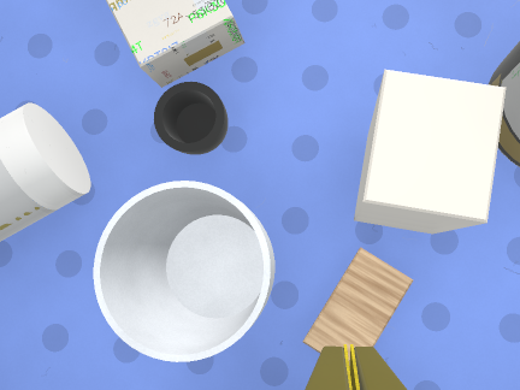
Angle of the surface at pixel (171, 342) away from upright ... 4 degrees
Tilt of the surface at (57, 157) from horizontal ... 90 degrees
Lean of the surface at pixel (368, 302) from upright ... 90 degrees
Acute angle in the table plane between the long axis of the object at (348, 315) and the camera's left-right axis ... 58 degrees
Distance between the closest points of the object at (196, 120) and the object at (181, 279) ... 1 inch
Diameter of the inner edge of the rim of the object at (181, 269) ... 2 inches
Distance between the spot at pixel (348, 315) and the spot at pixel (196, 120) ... 5 inches
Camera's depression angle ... 80 degrees
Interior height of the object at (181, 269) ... 2 inches
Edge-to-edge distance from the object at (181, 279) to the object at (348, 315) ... 1 inch
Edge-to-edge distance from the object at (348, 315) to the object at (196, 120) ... 3 inches
